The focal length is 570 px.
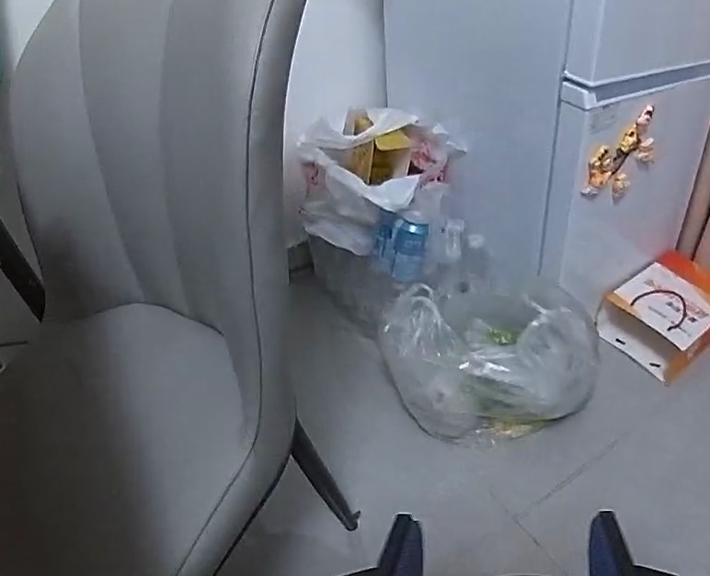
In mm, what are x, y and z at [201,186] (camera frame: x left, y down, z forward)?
(153, -102, 540)

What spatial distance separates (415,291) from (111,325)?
1.627ft

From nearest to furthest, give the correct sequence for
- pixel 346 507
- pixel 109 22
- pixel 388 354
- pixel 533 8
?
pixel 109 22
pixel 533 8
pixel 346 507
pixel 388 354

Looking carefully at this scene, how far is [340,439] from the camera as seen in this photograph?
1028 mm

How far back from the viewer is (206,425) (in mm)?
548

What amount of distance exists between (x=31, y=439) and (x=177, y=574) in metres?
0.267

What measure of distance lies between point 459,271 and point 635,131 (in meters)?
0.413

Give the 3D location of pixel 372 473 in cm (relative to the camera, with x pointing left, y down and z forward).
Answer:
(-2.5, 32.5, 96.5)

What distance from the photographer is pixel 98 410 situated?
0.584m

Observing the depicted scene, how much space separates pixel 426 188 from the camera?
1.024 m

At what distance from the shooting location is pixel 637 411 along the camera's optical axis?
3.186ft

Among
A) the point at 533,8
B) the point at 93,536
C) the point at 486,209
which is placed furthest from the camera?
the point at 486,209

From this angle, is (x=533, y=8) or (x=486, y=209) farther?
(x=486, y=209)

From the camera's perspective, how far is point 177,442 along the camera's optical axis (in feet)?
1.766

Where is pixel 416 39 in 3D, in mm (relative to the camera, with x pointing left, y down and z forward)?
(-92, -483, 1024)

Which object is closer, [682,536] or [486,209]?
[682,536]

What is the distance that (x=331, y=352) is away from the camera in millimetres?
1201

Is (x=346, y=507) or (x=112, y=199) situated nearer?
(x=112, y=199)

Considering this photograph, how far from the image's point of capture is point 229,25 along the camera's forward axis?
1.285 feet

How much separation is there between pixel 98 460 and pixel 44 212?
1.075 ft

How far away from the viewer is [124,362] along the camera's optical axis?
0.634 meters

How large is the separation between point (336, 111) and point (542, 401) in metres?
0.742

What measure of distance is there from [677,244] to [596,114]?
1.918 feet
